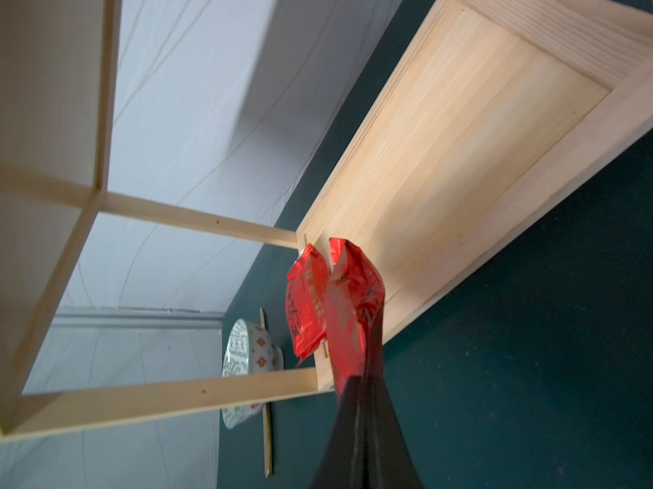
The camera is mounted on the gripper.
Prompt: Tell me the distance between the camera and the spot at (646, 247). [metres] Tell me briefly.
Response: Roughly 0.102 m.

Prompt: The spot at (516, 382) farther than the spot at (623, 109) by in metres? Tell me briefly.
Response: 0.036 m, approximately.

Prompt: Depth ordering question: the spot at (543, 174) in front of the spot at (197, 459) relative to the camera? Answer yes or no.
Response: yes

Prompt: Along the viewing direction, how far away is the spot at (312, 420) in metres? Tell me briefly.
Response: 0.294 m, roughly.

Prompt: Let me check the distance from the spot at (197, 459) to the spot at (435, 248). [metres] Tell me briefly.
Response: 0.639 m or so.

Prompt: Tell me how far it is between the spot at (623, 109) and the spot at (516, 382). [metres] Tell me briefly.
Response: roughly 0.129 m

